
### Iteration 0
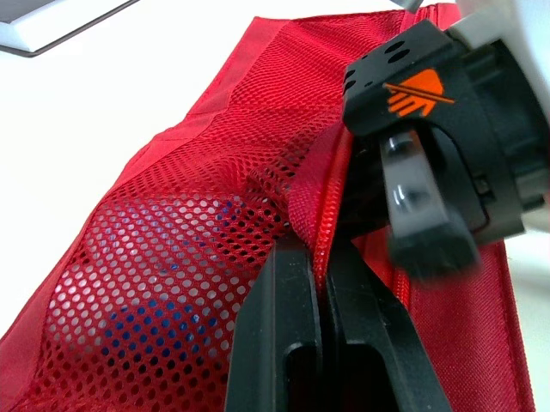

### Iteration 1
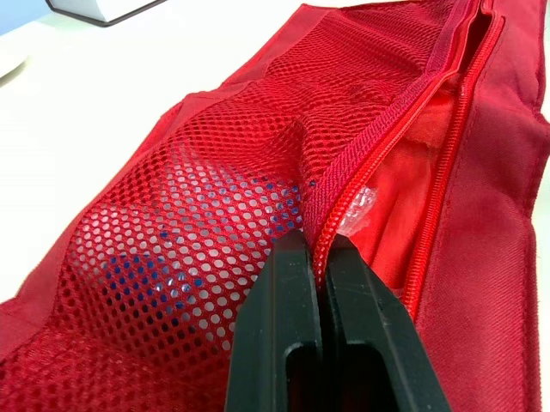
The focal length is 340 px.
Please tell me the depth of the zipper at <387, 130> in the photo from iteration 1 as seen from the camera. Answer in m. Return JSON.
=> {"answer_m": 0.099}
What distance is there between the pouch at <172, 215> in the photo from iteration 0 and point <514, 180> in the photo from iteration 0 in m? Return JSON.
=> {"answer_m": 0.108}
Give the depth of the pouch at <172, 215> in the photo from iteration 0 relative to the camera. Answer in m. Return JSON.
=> {"answer_m": 0.128}
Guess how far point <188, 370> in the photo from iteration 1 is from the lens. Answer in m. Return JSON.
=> {"answer_m": 0.089}
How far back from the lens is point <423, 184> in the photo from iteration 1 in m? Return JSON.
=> {"answer_m": 0.133}
